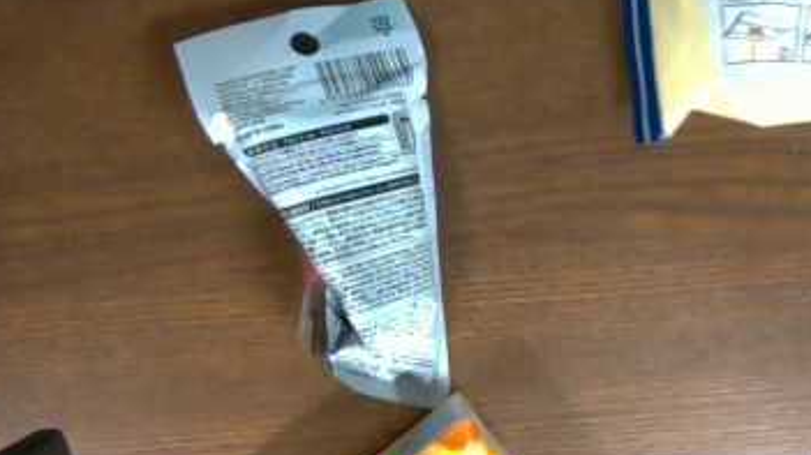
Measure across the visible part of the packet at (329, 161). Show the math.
True size ≈ 13.2 cm
Opposite edges: (290, 13), (392, 397)
Size in pixels = √((392 - 290)² + (397 - 13)²) = 397 px
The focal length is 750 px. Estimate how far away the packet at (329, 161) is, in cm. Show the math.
Depth = focal length · true size / size in pixels = 750 · 13.2 / 397 = 24.9 cm
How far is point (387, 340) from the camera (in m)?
0.237
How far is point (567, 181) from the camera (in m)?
0.269
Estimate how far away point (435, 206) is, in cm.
26.5
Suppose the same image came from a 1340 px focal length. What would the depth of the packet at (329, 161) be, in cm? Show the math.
Depth = focal length · true size / size in pixels = 1340 · 13.2 / 397 = 44.6 cm
